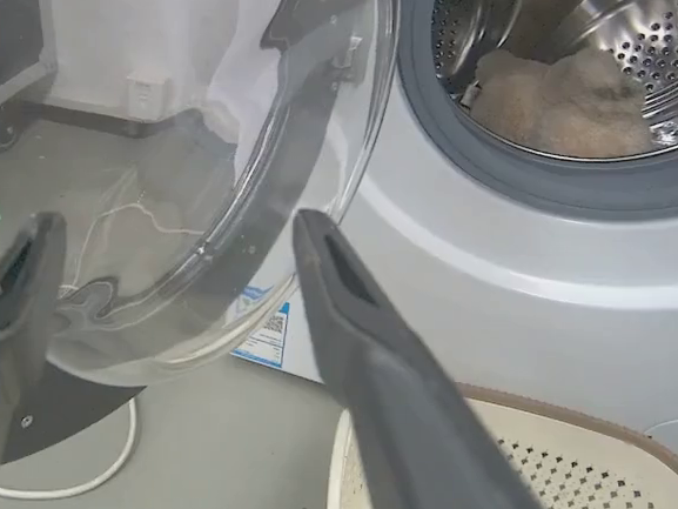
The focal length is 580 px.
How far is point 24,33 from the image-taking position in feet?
0.65

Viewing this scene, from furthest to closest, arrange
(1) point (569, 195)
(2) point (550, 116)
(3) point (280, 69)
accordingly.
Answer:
1. (2) point (550, 116)
2. (1) point (569, 195)
3. (3) point (280, 69)

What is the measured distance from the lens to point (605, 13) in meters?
0.80

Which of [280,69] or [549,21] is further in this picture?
[549,21]

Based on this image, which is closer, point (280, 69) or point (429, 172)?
point (280, 69)

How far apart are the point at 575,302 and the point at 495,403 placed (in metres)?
0.12

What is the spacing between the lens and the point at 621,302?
590 millimetres

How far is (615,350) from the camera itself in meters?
0.62

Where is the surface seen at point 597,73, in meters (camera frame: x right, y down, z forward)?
(0.256, -0.184, 0.639)

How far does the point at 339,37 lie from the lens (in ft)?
0.94

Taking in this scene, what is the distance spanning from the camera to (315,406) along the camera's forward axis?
739mm

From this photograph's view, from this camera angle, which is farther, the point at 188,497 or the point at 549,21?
the point at 549,21

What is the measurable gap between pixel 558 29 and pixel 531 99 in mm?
170

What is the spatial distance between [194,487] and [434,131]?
1.463ft

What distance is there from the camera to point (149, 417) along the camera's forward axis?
0.69m

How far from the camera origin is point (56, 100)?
0.22m

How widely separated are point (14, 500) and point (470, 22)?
2.720ft

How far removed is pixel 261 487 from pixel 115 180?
48.9cm

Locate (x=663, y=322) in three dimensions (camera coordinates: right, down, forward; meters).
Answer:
(0.276, 0.057, 0.590)

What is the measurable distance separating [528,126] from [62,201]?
1.975 feet

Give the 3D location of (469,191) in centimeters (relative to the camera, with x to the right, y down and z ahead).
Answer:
(11.6, -5.9, 57.1)

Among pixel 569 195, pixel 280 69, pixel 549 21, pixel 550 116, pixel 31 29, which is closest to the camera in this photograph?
pixel 31 29

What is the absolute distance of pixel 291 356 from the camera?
721 millimetres
